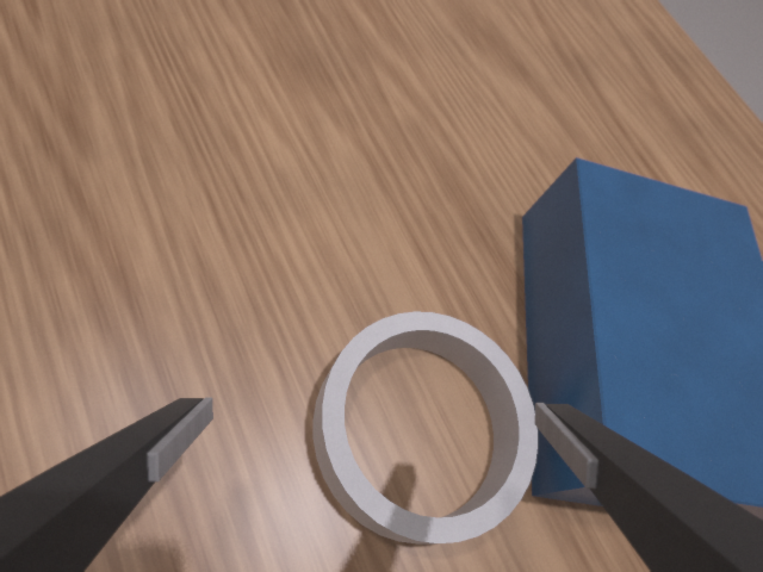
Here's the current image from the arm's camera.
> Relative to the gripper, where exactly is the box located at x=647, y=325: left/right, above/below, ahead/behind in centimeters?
11.7 cm right; 1.0 cm up; 7.8 cm forward
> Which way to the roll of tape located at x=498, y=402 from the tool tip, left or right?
right
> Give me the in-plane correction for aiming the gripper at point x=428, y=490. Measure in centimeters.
2.3 cm right; 6.1 cm down
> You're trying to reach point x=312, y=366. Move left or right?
left
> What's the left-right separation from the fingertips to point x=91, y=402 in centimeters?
11.1 cm left
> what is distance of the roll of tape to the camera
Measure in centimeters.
23.7 cm
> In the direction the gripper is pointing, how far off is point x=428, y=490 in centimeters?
7.1 cm
